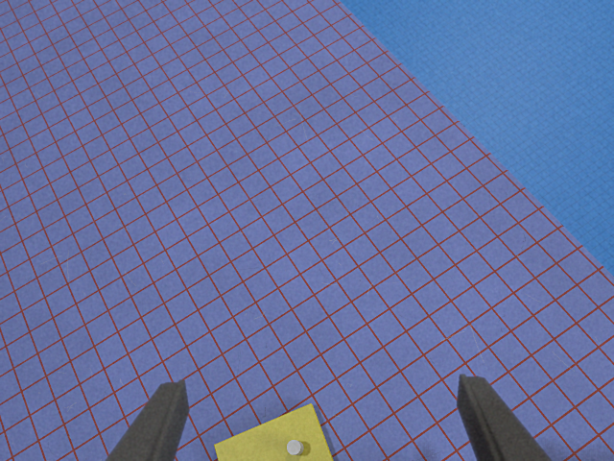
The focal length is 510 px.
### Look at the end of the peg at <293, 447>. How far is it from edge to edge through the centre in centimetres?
0.8

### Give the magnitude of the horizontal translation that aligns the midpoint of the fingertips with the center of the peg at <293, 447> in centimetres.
3.4

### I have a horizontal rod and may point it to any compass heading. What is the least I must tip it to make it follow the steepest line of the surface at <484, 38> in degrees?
0

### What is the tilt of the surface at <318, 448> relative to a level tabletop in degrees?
0

